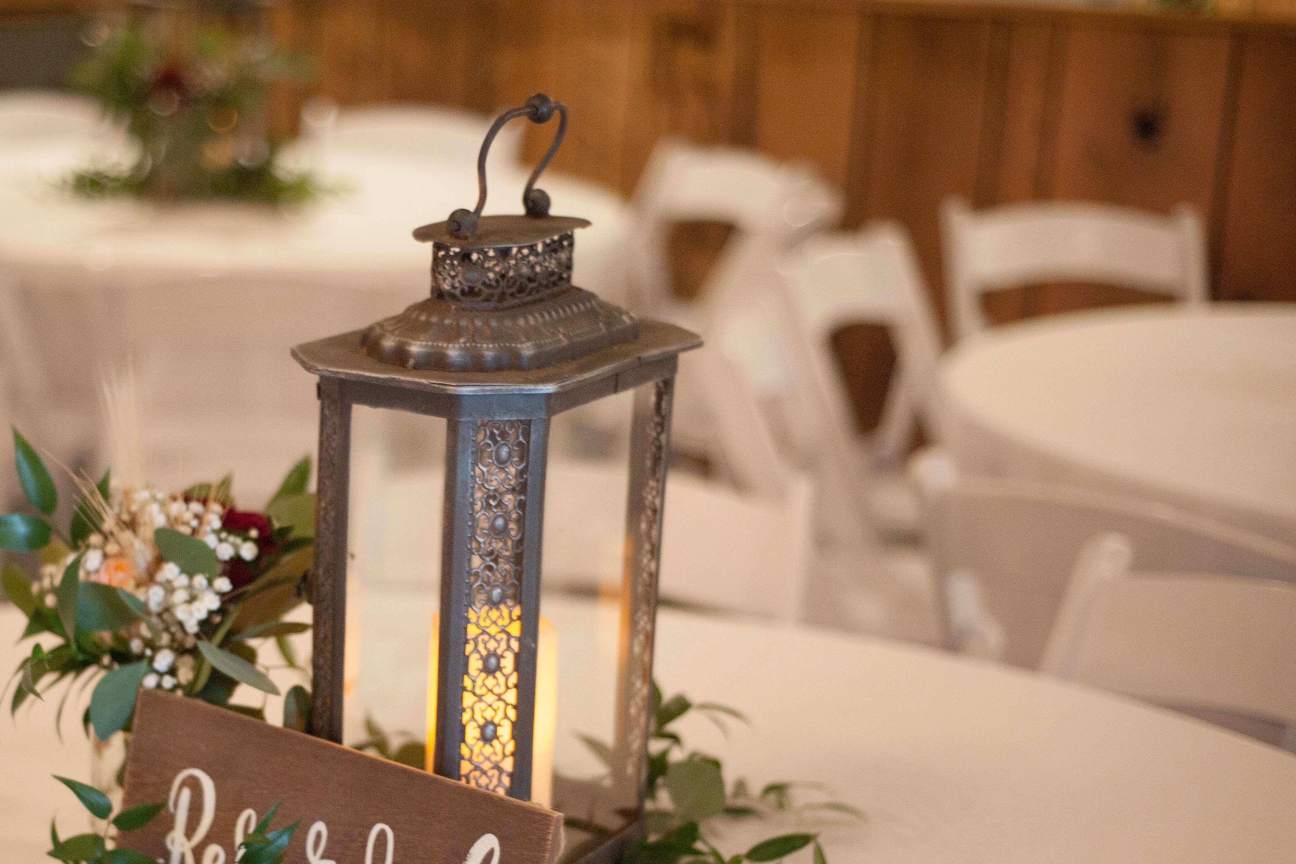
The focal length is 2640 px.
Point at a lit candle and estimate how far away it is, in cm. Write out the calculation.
Position in the image: (507, 732)
Edge pixels: (438, 616), (553, 803)
Span in the image = √((553 - 438)² + (803 - 616)²) = 220 px
Actual span ≈ 12.1 cm
Depth = focal length × actual span / span in the image = 2640 × 12.1 / 220 = 145.2 cm
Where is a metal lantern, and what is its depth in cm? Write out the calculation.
Position in the image: (494, 469)
Edge pixels: (500, 792), (510, 110)
Span in the image = √((510 - 500)² + (792 - 110)²) = 682 px
Actual span ≈ 36.1 cm
Depth = focal length × actual span / span in the image = 2640 × 36.1 / 682 = 139.7 cm
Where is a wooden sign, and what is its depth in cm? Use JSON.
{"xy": [351, 854], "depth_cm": 142.7}
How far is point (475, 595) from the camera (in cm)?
139.6
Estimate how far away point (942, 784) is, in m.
1.72
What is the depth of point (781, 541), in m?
2.11
